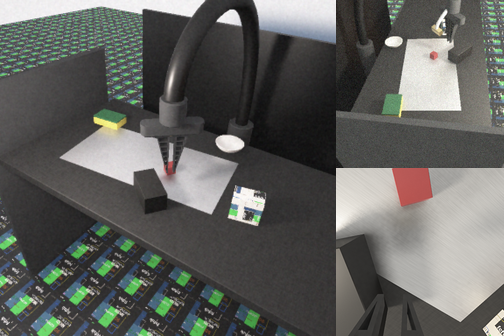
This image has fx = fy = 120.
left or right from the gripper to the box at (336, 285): Left
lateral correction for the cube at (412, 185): Right
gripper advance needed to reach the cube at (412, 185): 4 cm
